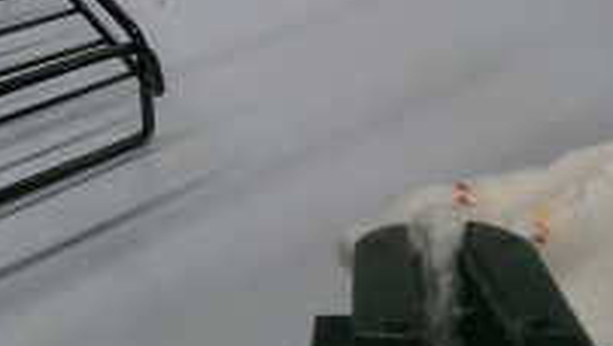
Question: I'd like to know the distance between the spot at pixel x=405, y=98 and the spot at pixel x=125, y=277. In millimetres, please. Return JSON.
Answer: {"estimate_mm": 134}

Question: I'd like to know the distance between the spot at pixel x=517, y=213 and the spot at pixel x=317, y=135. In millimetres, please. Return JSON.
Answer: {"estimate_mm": 154}

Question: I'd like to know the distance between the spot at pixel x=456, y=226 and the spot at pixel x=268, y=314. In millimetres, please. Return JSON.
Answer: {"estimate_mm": 113}

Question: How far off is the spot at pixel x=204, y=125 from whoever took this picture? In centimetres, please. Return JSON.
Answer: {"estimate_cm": 25.2}

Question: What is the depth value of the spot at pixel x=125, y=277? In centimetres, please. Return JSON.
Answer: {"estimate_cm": 20.5}

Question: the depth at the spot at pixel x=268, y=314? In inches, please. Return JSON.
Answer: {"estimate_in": 7.9}

